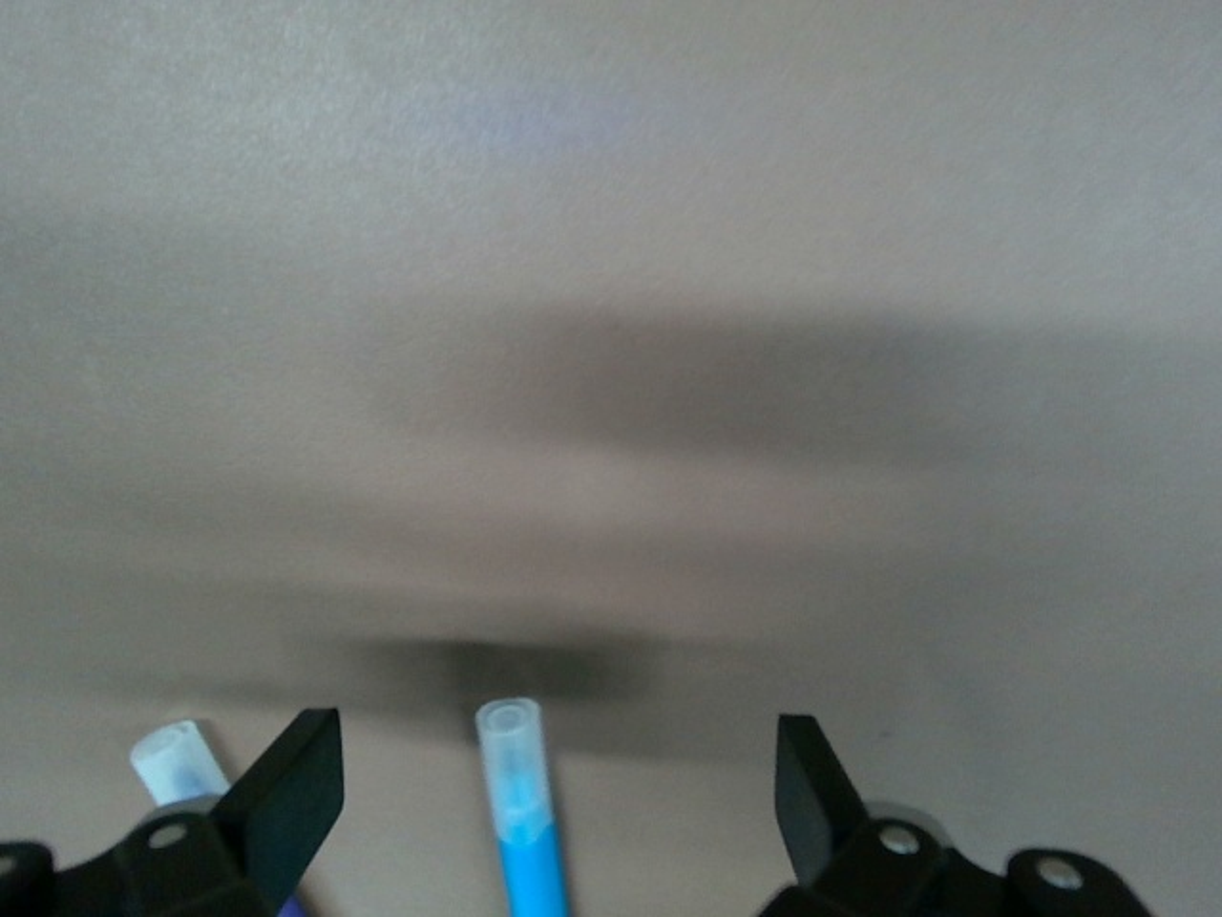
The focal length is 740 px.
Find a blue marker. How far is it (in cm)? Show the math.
Position in the image: (510, 725)
Edge pixels: (492, 813), (551, 805)
Span in the image = √((551 - 492)² + (813 - 805)²) = 60 px
Real span ≈ 1.5 cm
Distance from the camera = focal length × real span / span in the image = 740 × 1.5 / 60 = 18.5 cm
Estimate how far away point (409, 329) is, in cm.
16.0
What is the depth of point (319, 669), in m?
0.185
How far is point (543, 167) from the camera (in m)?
0.150
